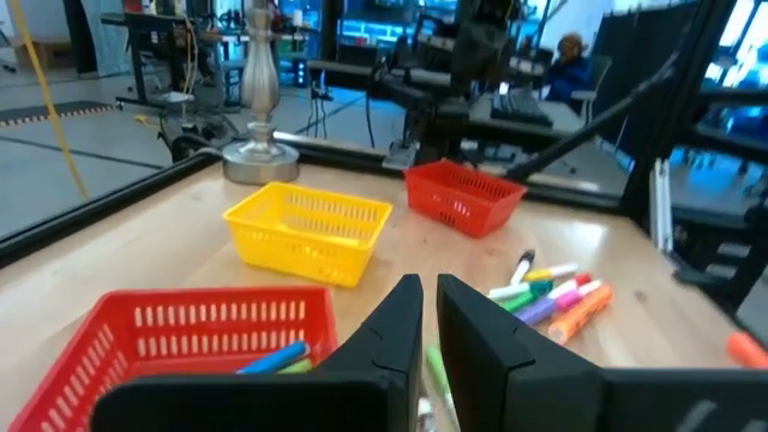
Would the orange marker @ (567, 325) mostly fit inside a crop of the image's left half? no
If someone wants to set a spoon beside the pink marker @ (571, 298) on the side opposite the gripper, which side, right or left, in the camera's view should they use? right
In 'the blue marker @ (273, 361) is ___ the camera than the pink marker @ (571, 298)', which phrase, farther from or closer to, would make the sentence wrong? farther from
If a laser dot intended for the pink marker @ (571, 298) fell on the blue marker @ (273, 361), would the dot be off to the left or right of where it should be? left
